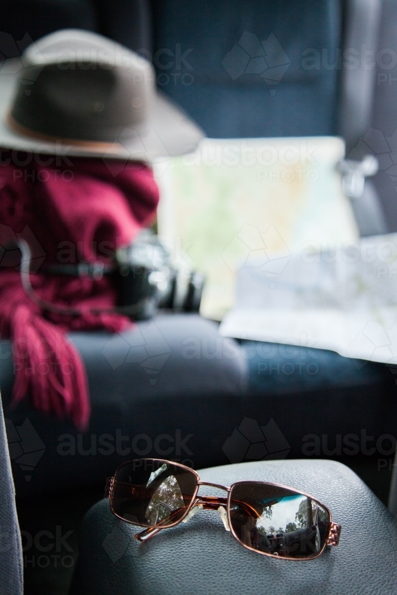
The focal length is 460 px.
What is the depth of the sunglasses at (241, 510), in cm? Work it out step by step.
Opposite edges: (105, 495), (340, 525)
Real span: about 16.5 cm
Apparent span = sqrt((340 - 105)^2 + (525 - 495)^2) = 237 px
Distance from the camera = focal length * real span / apparent span = 460 * 16.5 / 237 = 32.0 cm
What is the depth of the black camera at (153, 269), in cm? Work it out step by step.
Opposite edges: (112, 276), (203, 276)
Real span: about 16.8 cm
Apparent span = 203 - 112 = 91 px
Distance from the camera = focal length * real span / apparent span = 460 * 16.8 / 91 = 84.9 cm
